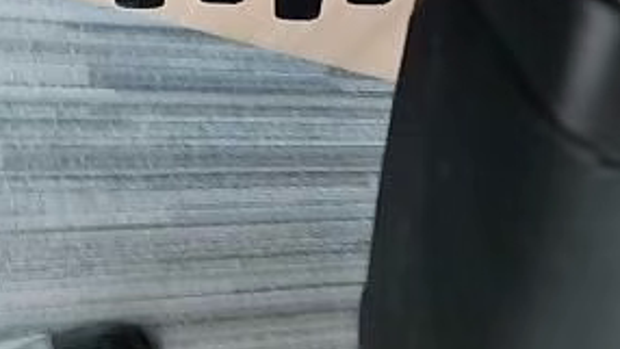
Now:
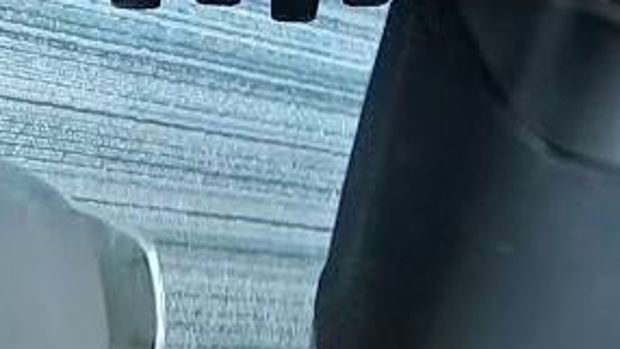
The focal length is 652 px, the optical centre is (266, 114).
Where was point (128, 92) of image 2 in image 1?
[172, 204]
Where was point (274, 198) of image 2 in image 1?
[299, 266]
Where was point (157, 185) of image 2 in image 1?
[205, 274]
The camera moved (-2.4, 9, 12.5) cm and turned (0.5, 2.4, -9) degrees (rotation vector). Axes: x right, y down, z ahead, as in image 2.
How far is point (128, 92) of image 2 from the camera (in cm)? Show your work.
In image 1: (172, 204)
Lens distortion: small
Corrected for the turn = (172, 204) rotated by (-0.5, -2.4, 9) degrees = (130, 192)
Shift in y = 192 − 92 = 100 px
Pixels from centre = 192 − 114 = 78 px
Depth = (focal length × move down − pixels from centre × move ahead) / shift = (652 × 9 − 78 × 12.5) / 100 = (5868 − 975) / 100 = 4893 / 100 = 48.9 cm
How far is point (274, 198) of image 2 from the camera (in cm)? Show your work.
In image 1: (299, 266)
Lens distortion: small
Corrected for the turn = (299, 266) rotated by (-0.5, -2.4, 9) degrees = (247, 273)
Shift in y = 273 − 198 = 75 px
Pixels from centre = 273 − 114 = 159 px
Depth = (focal length × move down − pixels from centre × move ahead) / shift = (652 × 9 − 159 × 12.5) / 75 = (5868 − 1987.5) / 75 = 3880.5 / 75 = 51.7 cm
